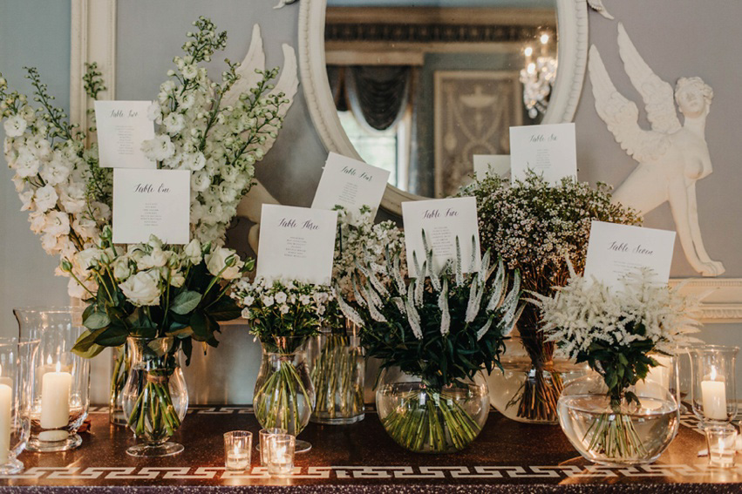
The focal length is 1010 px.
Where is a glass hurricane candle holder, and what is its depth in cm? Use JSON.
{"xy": [55, 378], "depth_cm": 182.3}
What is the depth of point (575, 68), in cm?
221.3
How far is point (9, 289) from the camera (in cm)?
214.0
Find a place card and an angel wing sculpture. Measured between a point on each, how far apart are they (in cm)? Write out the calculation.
Place card: pixel (628, 252), depth ≈ 186.8 cm
Angel wing sculpture: pixel (660, 144), depth ≈ 222.6 cm
Gap in the image plane ≈ 28.7 cm
Depth gap = 222.6 − 186.8 = 35.8 cm
Distance = √(gap in the image plane² + depth gap²) = √(28.7² + 35.8²) = 45.9 cm
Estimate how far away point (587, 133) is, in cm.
222.7
